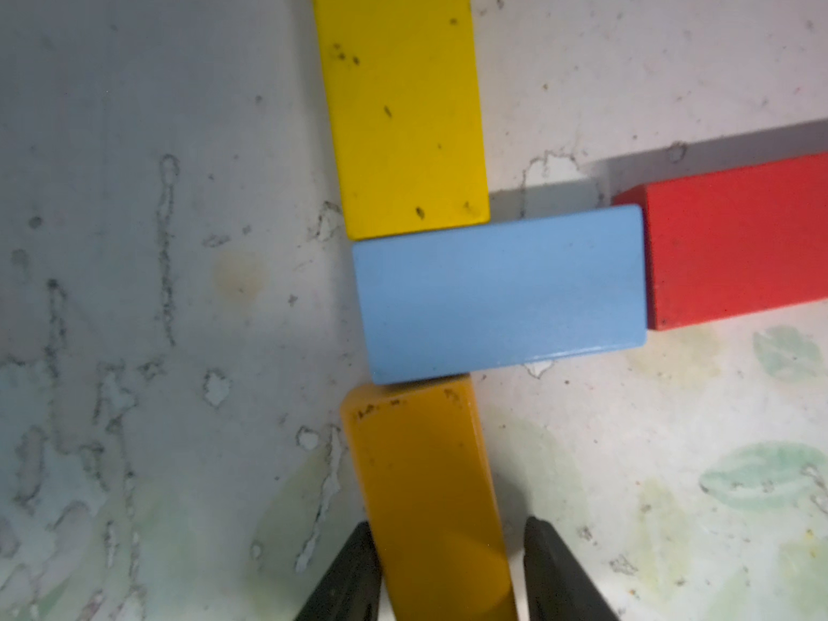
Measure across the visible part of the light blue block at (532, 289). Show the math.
Real size: about 5.9 cm
Edge pixels: (361, 314), (644, 274)
Size in the image = sqrt((644 - 361)^2 + (314 - 274)^2) = 286 px
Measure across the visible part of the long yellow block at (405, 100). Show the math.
Real size: about 2.8 cm
Edge pixels: (329, 109), (478, 92)
Size in the image = sqrt((478 - 329)^2 + (109 - 92)^2) = 150 px
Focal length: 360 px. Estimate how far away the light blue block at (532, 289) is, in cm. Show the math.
Distance from the camera = focal length * real size / size in the image = 360 * 5.9 / 286 = 7.4 cm
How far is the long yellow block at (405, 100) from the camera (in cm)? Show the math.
Distance from the camera = focal length * real size / size in the image = 360 * 2.8 / 150 = 6.7 cm
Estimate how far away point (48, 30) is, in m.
0.08
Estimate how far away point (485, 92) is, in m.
0.08
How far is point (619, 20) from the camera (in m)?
0.08
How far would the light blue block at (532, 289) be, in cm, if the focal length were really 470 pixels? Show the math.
Distance from the camera = focal length * real size / size in the image = 470 * 5.9 / 286 = 9.7 cm
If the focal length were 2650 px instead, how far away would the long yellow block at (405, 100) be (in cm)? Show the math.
Distance from the camera = focal length * real size / size in the image = 2650 * 2.8 / 150 = 49.5 cm
